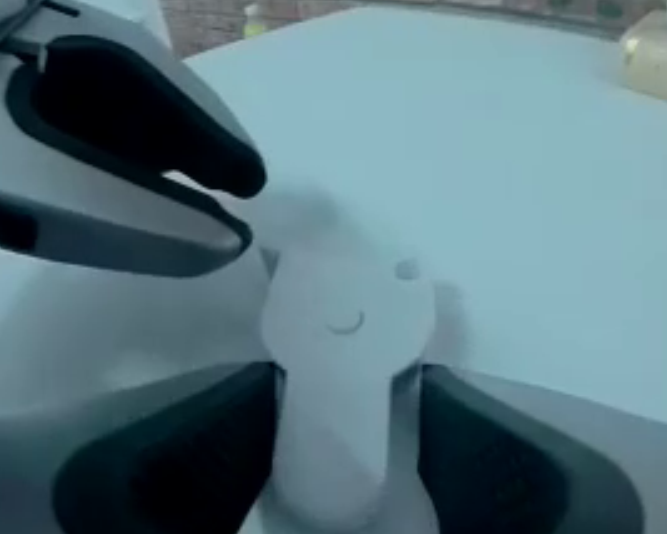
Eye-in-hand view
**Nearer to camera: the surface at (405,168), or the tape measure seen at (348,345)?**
The tape measure seen at (348,345) is closer to the camera.

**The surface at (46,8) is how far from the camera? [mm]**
101 mm.

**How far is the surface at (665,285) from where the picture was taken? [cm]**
It's 12.2 cm away.

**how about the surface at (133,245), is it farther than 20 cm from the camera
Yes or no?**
no

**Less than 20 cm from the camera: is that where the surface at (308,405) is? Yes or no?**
yes

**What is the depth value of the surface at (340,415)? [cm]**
Roughly 10.5 cm from the viewpoint.

